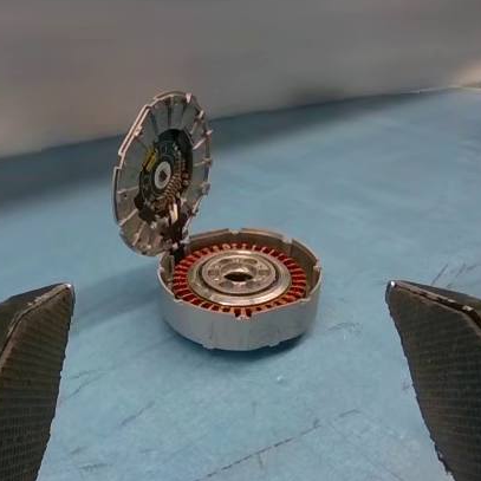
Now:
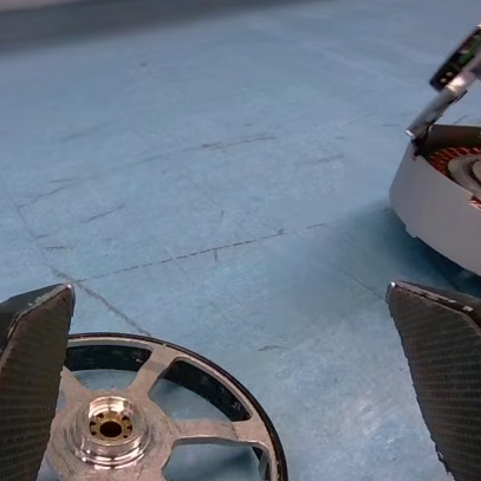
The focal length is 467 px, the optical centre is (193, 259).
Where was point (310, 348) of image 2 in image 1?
out of view
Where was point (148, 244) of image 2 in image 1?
[189, 452]
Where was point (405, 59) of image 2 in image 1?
[375, 201]
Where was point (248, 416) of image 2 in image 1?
out of view
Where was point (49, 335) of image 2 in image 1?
on the gripper
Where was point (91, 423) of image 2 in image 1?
out of view
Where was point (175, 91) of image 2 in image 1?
hidden
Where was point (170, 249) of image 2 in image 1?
[213, 458]
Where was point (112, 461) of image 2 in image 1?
out of view
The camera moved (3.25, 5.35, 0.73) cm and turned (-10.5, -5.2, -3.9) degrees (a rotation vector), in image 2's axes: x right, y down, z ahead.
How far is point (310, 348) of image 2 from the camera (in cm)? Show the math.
In image 1: out of view, so can't triangulate
Depth ≈ 16.1 cm
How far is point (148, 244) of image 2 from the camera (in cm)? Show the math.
In image 1: (189, 452)
Lens distortion: small
With the camera's turn undone = (189, 452) rotated by (10.5, 5.2, 3.9) degrees = (221, 359)
Parallax in y = 359 - 244 = 115 px
Pixels from centre = 359 - 259 = 100 px
Depth = (focal length · move down - pixels from centre · move ahead) / parallax = (467 · 5.35 - 100 · 0.73) / 115 = (2498.45 - 73) / 115 = 2425.45 / 115 = 21.1 cm
